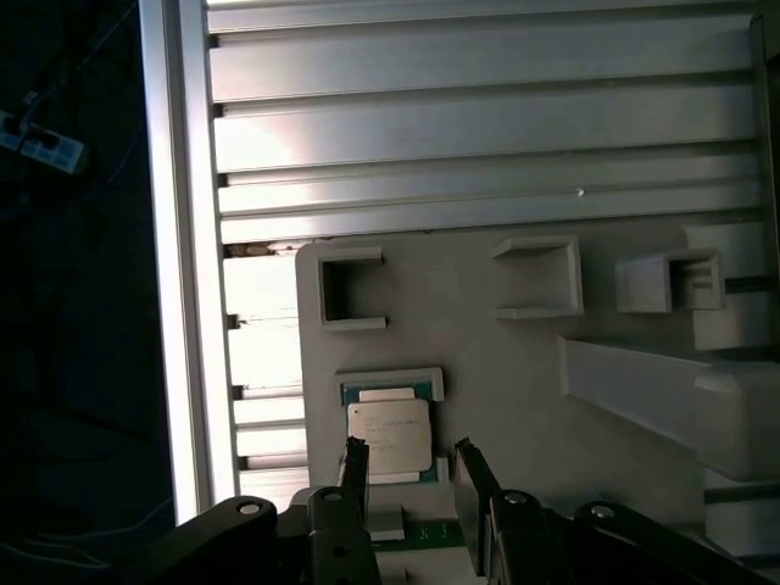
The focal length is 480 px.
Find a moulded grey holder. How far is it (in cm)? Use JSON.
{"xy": [545, 261], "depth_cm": 26.0}
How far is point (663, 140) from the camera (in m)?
0.27
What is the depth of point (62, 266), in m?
1.09
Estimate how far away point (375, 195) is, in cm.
27.1
